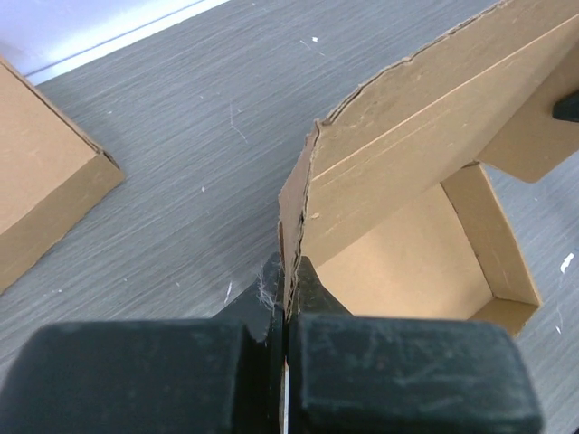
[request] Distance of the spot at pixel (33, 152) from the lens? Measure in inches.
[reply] 13.3
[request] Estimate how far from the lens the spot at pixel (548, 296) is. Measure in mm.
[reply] 459
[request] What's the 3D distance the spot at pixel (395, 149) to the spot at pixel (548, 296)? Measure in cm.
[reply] 41.0
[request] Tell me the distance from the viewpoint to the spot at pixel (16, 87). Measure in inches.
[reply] 13.8
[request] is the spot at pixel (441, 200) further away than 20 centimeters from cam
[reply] yep
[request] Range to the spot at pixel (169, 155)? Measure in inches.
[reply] 16.5
